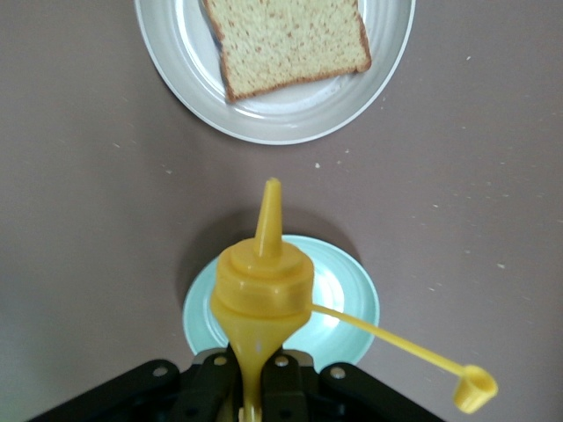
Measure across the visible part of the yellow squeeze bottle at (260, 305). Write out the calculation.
True span ~ 7.2 cm
Endpoints: (242, 395), (281, 202)
Span in pixels = sqrt((281 - 242)**2 + (395 - 202)**2) = 197 px
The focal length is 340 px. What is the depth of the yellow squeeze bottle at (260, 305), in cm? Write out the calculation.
Distance = focal length * true span / span in pixels = 340 * 7.2 / 197 = 12.4 cm
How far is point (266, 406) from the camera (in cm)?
8.8
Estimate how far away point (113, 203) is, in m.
0.317
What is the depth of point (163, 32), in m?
0.254
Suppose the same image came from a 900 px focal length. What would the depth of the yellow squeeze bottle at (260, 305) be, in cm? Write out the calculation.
Distance = focal length * true span / span in pixels = 900 * 7.2 / 197 = 32.9 cm
